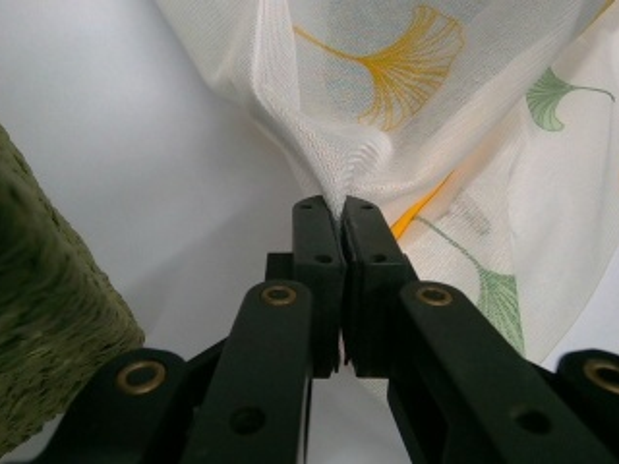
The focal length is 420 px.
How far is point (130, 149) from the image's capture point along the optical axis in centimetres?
14.7

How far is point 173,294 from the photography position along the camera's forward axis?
0.14 meters

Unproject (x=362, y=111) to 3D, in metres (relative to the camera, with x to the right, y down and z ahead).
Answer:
(0.022, -0.051, 0.178)

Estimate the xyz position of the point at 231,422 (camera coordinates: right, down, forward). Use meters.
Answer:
(-0.009, 0.023, 0.049)

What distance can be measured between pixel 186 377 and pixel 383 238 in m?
0.05

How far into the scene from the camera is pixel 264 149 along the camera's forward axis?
0.16 m

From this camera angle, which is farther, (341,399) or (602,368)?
(341,399)

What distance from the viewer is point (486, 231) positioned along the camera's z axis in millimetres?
184

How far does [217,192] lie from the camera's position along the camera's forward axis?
0.15m

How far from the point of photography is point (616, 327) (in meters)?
0.19

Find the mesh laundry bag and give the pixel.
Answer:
(436,107)

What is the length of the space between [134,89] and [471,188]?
0.471ft

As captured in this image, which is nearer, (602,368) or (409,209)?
(602,368)

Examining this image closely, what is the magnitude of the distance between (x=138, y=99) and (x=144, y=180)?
0.03 meters

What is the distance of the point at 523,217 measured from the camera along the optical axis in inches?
7.65

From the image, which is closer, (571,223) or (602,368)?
(602,368)

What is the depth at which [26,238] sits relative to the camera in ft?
0.11

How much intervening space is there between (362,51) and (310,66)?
1.01 inches
